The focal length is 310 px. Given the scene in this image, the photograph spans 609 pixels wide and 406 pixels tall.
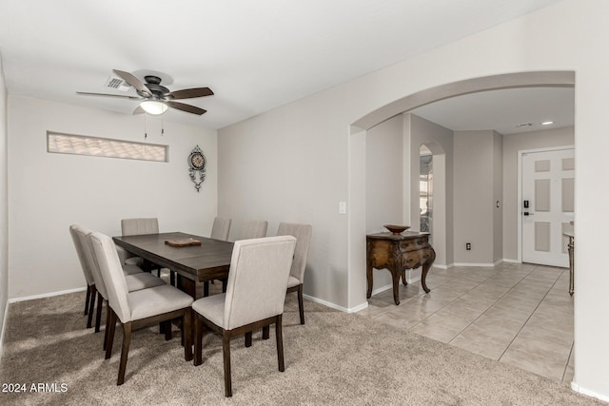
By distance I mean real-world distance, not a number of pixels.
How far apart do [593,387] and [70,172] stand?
5347mm

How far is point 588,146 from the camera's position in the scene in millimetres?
1859

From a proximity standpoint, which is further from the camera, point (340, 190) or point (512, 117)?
point (512, 117)

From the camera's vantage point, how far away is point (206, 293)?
10.7 ft

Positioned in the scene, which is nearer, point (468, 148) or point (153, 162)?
point (153, 162)

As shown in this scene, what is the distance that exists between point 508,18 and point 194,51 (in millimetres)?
2349

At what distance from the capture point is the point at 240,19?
7.06ft

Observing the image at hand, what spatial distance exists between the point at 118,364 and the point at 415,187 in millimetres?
4127

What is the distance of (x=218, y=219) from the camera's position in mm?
4223

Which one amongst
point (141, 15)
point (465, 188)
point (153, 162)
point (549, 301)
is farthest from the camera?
point (465, 188)

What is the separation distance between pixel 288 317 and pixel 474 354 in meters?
1.62

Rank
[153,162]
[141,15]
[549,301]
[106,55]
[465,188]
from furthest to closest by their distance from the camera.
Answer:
[465,188], [153,162], [549,301], [106,55], [141,15]

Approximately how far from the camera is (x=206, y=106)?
407 centimetres

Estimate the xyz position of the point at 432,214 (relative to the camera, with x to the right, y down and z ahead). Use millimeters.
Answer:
(2299, 205, 5621)

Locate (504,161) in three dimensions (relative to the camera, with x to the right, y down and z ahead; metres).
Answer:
(3.82, -0.80, 5.96)

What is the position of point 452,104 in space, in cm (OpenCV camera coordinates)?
(196, -131, 415)

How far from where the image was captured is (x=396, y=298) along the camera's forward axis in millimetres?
3502

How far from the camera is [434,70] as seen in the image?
8.32ft

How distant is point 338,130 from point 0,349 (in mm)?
3424

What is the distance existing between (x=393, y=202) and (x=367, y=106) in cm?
172

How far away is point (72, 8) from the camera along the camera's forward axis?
200 cm

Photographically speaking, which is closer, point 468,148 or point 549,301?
point 549,301

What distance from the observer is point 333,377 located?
2.05m
